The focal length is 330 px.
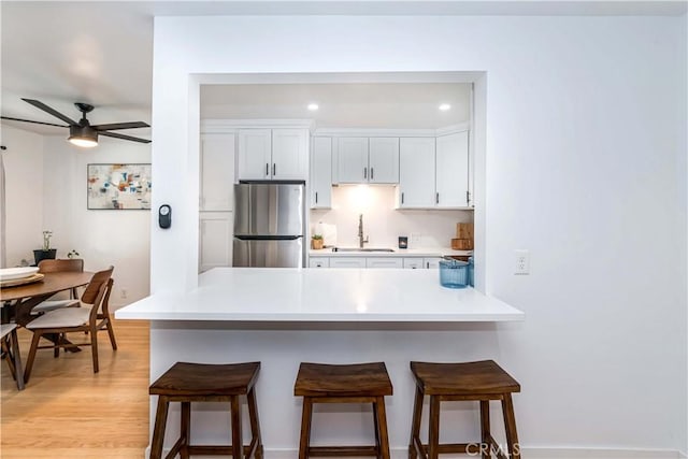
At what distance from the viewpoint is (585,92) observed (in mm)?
1609

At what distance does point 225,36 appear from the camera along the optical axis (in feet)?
5.31

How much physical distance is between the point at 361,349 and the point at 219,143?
9.34 feet

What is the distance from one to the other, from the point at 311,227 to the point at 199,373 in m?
2.84

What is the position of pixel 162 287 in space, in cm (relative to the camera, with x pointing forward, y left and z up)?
(161, 88, -28)

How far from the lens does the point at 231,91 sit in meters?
2.72

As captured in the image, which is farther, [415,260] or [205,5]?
[415,260]

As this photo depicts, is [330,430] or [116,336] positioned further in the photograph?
[116,336]

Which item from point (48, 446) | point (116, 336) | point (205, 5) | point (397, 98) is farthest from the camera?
point (116, 336)

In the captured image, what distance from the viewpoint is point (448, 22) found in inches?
63.1

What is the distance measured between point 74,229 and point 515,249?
4.97 m

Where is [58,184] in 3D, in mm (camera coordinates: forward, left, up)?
(4176, 3595, 569)

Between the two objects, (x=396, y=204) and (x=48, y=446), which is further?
(x=396, y=204)

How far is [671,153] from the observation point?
5.24ft

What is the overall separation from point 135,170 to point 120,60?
239 centimetres

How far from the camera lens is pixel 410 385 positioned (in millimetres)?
1635

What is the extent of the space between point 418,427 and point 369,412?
0.26 meters

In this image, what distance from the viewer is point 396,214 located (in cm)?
421

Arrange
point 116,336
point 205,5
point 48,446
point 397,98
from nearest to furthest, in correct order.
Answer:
point 205,5, point 48,446, point 397,98, point 116,336

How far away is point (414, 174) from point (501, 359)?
2568 mm

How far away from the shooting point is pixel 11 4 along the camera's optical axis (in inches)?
62.6

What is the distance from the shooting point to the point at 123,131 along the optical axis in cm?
399

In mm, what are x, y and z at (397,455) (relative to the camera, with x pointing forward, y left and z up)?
(1636, -263, -1114)
